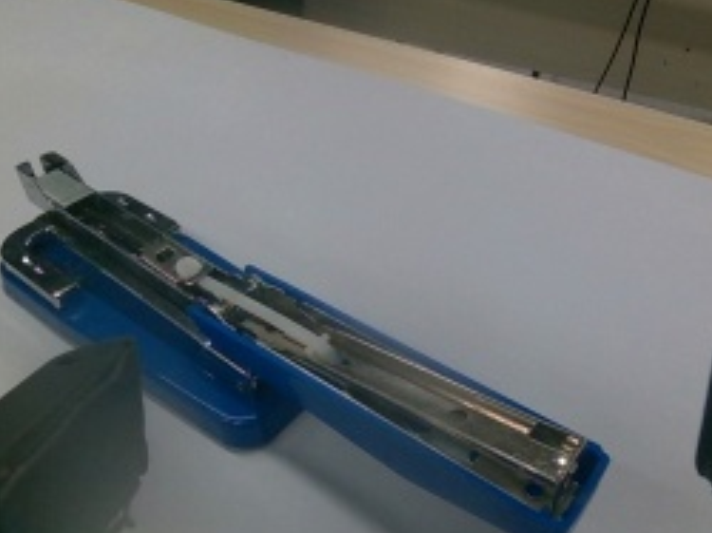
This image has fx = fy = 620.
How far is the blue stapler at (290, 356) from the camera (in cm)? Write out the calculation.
Actual size ≈ 4.6 cm
Endpoints: (242, 447), (319, 304)
Size in pixels = √((319 − 242)² + (447 − 304)²) = 162 px
Depth = focal length × actual size ÷ size in pixels = 620 × 4.6 ÷ 162 = 17.6 cm
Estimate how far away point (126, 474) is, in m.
0.085
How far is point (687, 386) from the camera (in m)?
0.190
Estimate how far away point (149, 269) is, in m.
0.188
